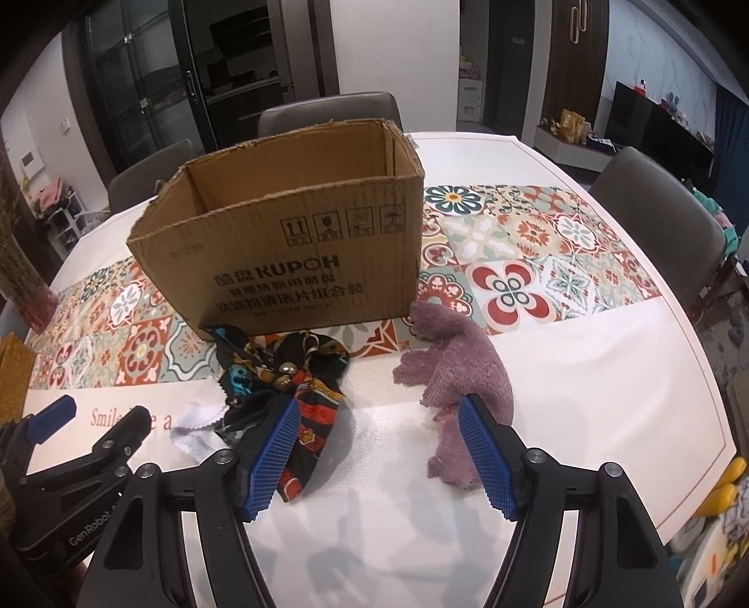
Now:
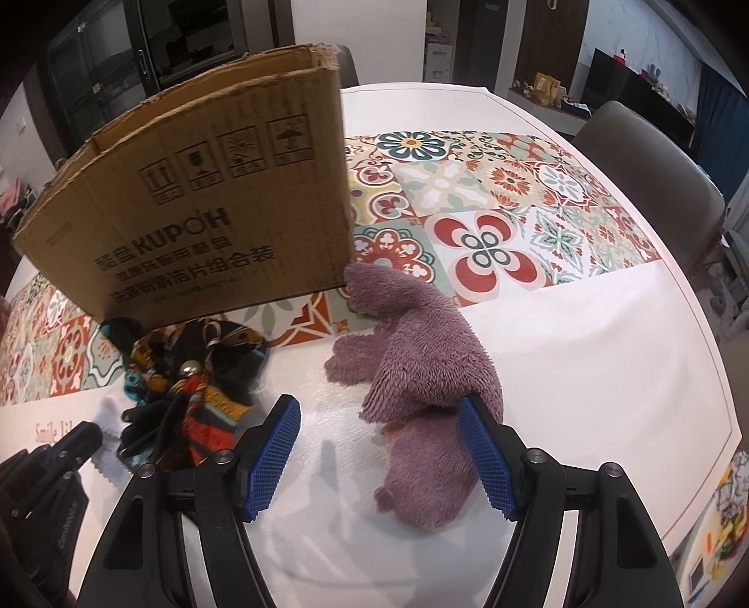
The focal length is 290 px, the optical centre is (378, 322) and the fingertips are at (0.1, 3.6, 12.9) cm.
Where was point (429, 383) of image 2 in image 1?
[466, 380]
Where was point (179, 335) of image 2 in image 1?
[281, 343]
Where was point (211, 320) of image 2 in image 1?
[310, 333]
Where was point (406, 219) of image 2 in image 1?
[451, 266]
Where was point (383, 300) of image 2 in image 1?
[438, 328]
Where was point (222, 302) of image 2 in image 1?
[313, 321]
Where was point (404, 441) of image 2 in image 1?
[451, 422]
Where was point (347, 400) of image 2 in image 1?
[408, 396]
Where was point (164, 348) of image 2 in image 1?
[263, 352]
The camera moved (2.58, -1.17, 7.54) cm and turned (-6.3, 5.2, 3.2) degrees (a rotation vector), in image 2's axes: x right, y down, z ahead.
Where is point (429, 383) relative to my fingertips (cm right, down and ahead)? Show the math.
Same point in image 1: (466, 380)
Lens distortion: small
Without the rotation = (466, 380) rotated by (6.3, -5.2, -3.2) degrees = (439, 342)
Parallax in y = 342 - 383 = -41 px
Pixels from centre = 342 - 322 = 20 px
Depth = (focal length * move down - pixels from centre * move ahead) / parallax = (290 * (-1.17) - 20 * 7.54) / (-41) = (-339.3 - 150.8) / (-41) = -490.1 / (-41) = 12.0 cm
Right of the camera = (x - centre x) * depth / focal length = (429 - 378) * 12.0 / 290 = 2.1 cm
Down from the camera = (y - centre y) * depth / focal length = (383 - 322) * 12.0 / 290 = 2.5 cm
Offset = (right, down, depth) - fingertips = (2.1, 2.5, 12.0) - (0.1, 3.6, 12.9) = (2.0, -1.1, -0.9) cm
Between the fingers? maybe
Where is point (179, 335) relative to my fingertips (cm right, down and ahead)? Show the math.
Same point in image 1: (281, 343)
Lens distortion: too large to triangulate
Estimated depth ≈ 15.6 cm
Right of the camera ≈ -13.0 cm
Down from the camera ≈ 0.9 cm
Offset = (right, down, depth) - fingertips = (-13.0, 0.9, 15.6) - (0.1, 3.6, 12.9) = (-13.1, -2.7, 2.7) cm
Between the fingers? no
